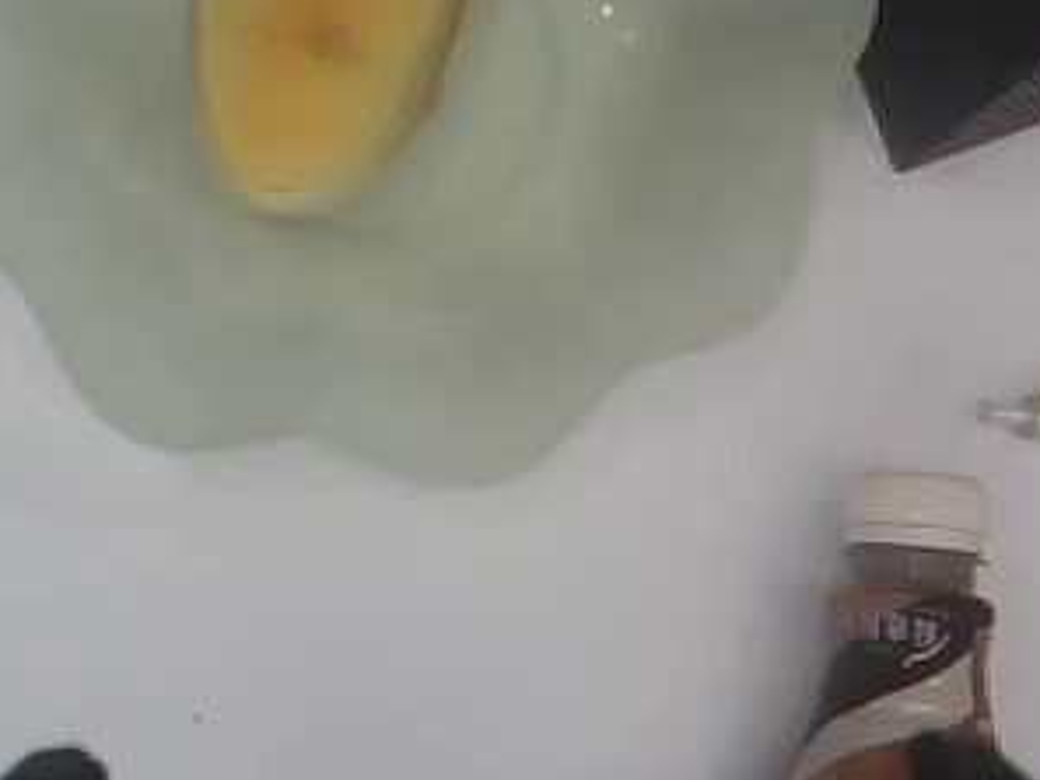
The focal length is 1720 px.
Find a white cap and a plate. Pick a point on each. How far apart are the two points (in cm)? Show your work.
White cap: pixel (905, 508), depth ≈ 38.6 cm
Plate: pixel (593, 211), depth ≈ 42.0 cm
Difference across the image ≈ 9.8 cm
Depth difference = 42.0 − 38.6 = 3.4 cm
Straight-line distance = √(difference across the image² + depth difference²) = √(9.8² + 3.4²) = 10.4 cm
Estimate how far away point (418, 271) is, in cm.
41.8
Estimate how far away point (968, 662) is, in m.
0.38
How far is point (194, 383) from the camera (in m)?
0.37
